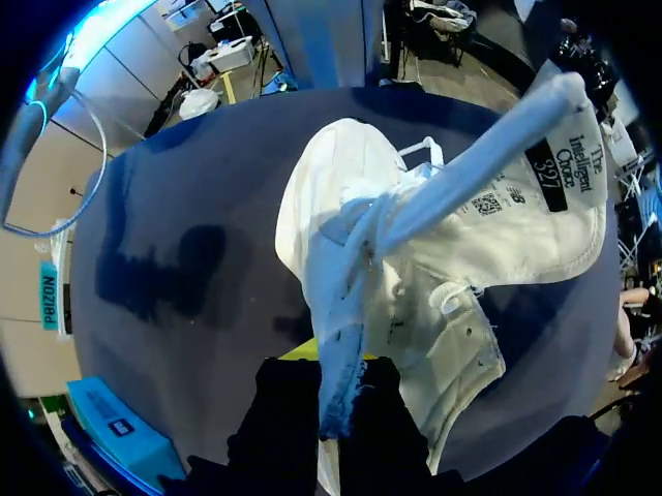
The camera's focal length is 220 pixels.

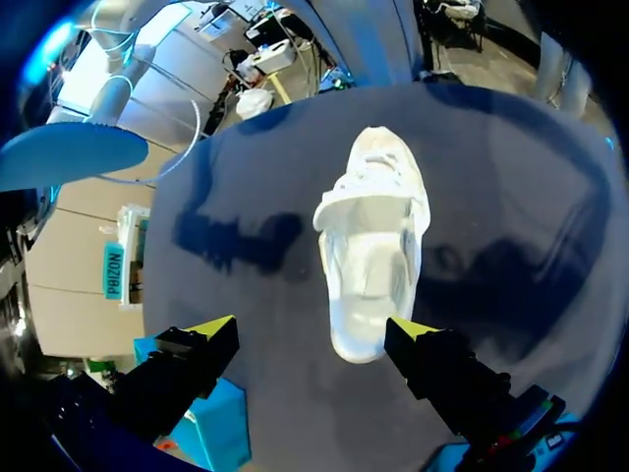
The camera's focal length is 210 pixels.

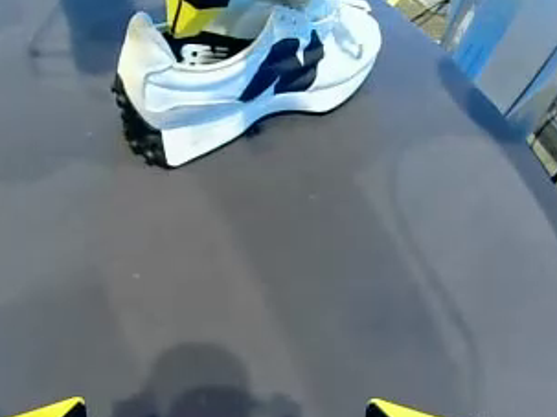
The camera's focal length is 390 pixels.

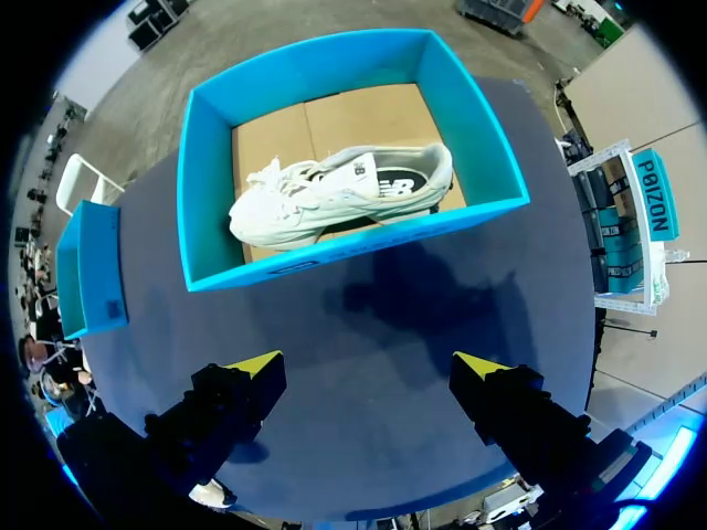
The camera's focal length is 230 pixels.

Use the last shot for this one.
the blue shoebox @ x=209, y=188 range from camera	24.6 centimeters
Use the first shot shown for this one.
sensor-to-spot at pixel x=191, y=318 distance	24.4 centimeters
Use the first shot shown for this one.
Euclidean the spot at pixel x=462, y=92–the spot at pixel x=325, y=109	158.7 centimeters
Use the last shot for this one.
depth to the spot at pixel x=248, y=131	31.9 centimeters
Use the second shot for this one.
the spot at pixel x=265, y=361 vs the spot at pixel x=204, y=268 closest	the spot at pixel x=265, y=361
